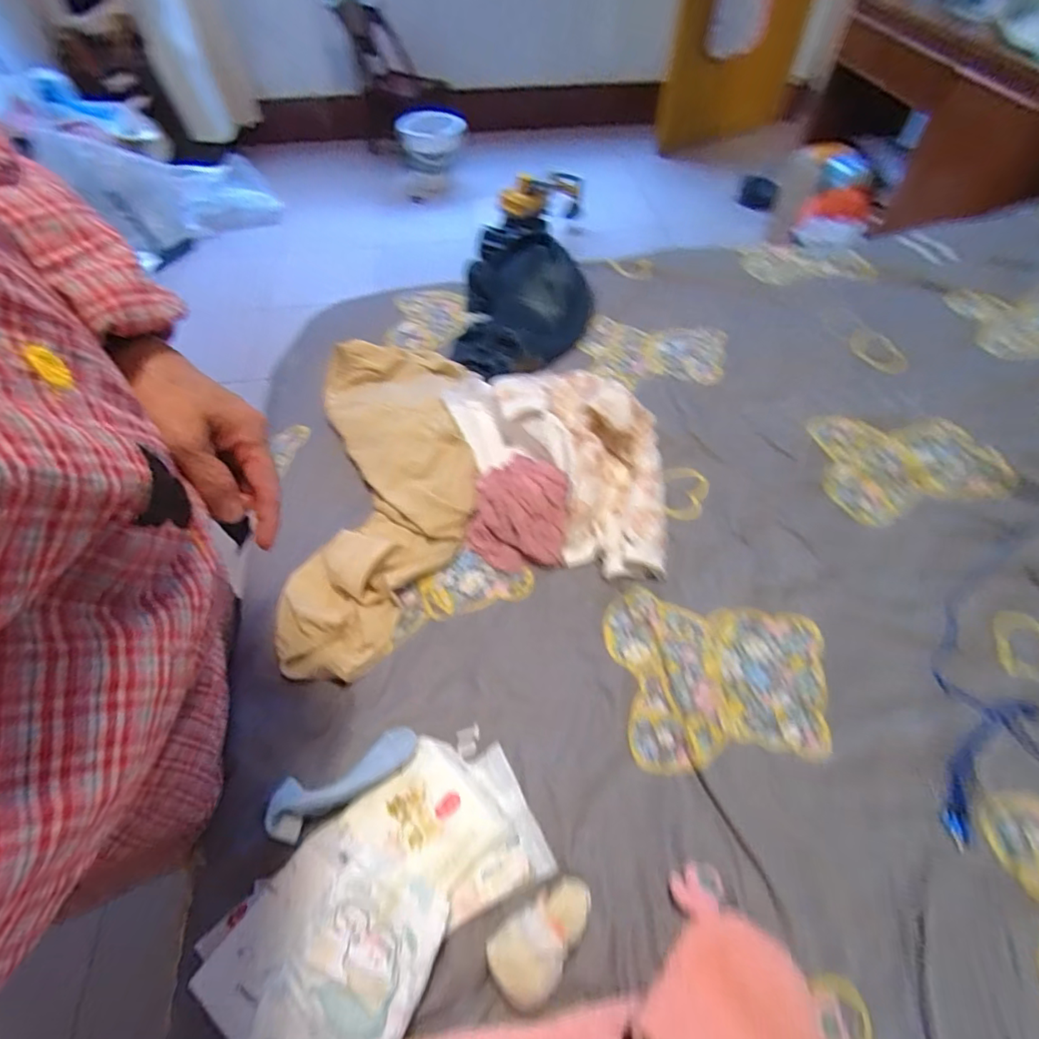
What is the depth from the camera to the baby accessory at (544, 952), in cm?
47.6
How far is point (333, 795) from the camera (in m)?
0.53
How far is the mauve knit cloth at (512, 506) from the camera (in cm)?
74.1
